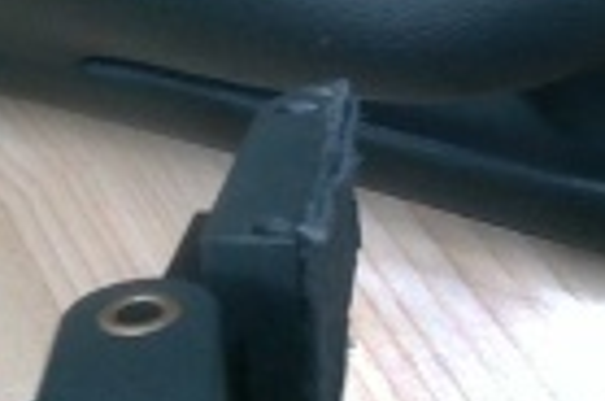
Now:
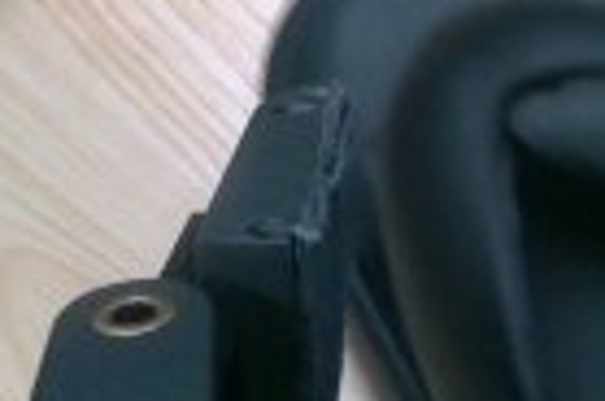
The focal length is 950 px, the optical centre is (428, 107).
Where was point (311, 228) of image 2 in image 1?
on the gripper
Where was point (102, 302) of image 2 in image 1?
on the gripper
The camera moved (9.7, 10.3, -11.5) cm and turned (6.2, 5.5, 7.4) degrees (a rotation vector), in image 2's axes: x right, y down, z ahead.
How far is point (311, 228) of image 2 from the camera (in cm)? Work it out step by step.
In image 1: it moves with the camera, so can't triangulate
Depth ≈ 7.5 cm
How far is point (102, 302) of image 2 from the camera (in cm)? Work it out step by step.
In image 1: it moves with the camera, so can't triangulate
Depth ≈ 7.1 cm
